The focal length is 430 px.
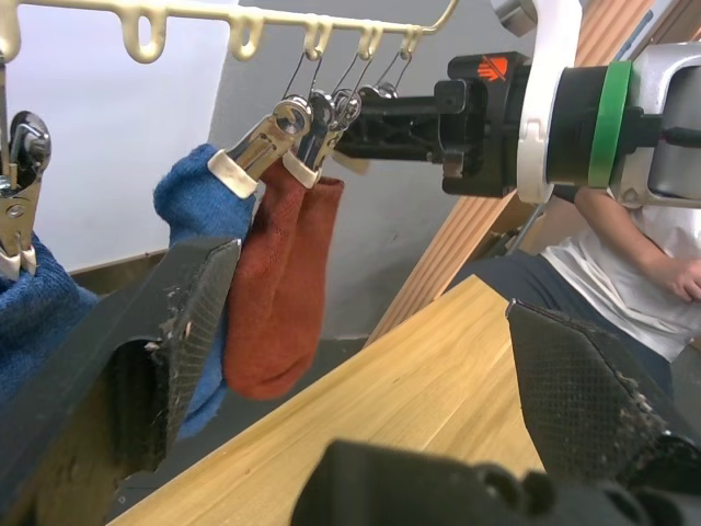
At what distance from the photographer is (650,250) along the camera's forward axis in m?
0.886

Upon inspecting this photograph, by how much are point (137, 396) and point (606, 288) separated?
3.412 ft

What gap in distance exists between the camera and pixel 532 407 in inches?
3.38

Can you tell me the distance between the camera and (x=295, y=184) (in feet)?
0.612

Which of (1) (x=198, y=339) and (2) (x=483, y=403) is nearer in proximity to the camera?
(1) (x=198, y=339)

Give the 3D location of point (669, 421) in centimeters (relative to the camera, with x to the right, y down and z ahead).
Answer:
(4.6, 2.2, 6.1)

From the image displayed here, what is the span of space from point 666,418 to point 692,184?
0.129 metres

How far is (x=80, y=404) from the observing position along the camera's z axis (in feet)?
0.171

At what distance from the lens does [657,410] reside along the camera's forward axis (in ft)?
0.205

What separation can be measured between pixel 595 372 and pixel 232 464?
314 mm

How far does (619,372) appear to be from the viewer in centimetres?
6.9

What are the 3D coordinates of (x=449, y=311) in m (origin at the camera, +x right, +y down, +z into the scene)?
(0.129, 0.061, 0.544)

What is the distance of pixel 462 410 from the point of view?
403mm

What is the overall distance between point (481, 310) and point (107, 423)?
538 mm

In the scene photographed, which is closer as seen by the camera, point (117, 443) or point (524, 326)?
point (117, 443)

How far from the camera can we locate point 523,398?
0.091m

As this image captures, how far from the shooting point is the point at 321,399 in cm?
39.6

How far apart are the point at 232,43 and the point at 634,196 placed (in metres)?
0.155

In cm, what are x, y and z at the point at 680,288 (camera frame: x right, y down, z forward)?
(66.8, 5.1, 85.1)

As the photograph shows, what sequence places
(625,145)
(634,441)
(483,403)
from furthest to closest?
(483,403) → (625,145) → (634,441)

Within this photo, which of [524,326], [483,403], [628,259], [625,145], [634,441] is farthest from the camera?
[628,259]

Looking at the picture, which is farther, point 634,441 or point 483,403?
point 483,403

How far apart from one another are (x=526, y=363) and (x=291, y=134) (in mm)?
118
